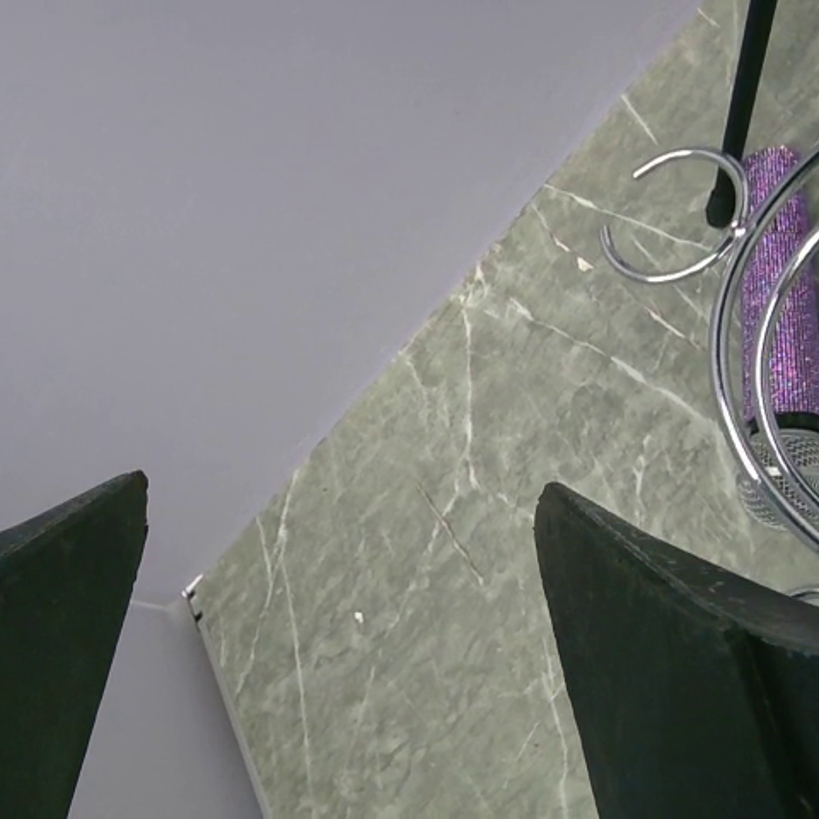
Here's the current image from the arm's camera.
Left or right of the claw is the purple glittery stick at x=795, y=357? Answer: right
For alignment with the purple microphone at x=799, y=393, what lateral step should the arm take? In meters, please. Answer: 0.243 m to the right, more or less.
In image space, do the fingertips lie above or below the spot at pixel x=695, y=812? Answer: In the picture, the fingertips are above the spot at pixel x=695, y=812.
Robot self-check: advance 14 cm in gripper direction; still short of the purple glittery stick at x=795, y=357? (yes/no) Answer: Yes
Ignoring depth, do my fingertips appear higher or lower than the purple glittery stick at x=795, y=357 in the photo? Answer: In the photo, the fingertips appear lower than the purple glittery stick at x=795, y=357.
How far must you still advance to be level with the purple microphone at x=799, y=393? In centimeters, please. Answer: I'd say 16.4 cm.
